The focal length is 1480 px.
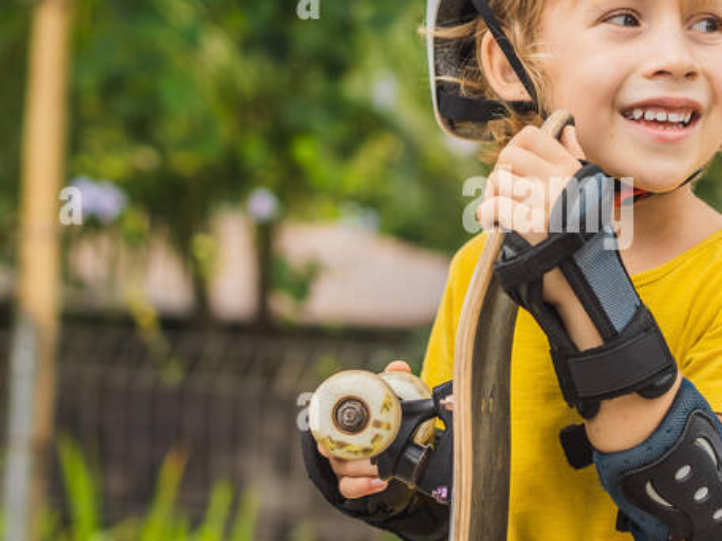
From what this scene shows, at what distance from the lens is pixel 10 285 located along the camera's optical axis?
388 inches

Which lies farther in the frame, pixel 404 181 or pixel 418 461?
pixel 404 181

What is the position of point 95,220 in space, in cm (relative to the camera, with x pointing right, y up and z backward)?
(-117, 22, -683)

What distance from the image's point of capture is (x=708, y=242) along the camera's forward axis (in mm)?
1305

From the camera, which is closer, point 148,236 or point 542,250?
point 542,250

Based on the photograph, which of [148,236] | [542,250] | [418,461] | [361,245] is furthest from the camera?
[361,245]

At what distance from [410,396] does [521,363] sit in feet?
0.40

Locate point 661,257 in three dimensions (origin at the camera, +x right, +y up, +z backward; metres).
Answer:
(0.27, 0.01, -1.32)

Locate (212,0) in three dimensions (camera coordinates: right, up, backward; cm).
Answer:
(-41, 75, -421)

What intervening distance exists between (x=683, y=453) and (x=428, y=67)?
18.2 inches

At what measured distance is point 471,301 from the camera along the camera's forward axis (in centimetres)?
121

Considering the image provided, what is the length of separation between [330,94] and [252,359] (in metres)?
2.20

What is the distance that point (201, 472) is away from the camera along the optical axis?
21.3 feet

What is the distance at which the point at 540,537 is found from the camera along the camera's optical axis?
4.35 feet

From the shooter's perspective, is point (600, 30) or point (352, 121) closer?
point (600, 30)

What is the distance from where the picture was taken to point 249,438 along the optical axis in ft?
21.1

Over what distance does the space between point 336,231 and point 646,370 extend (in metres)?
8.49

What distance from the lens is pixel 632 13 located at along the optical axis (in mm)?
1231

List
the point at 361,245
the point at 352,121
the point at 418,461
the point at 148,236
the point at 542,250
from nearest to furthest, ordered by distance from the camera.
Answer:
1. the point at 542,250
2. the point at 418,461
3. the point at 352,121
4. the point at 148,236
5. the point at 361,245

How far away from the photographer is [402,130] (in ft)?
24.3

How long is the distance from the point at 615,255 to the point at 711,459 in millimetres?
177

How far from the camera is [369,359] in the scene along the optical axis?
5458 millimetres

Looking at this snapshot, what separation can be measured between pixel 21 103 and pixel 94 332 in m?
1.83
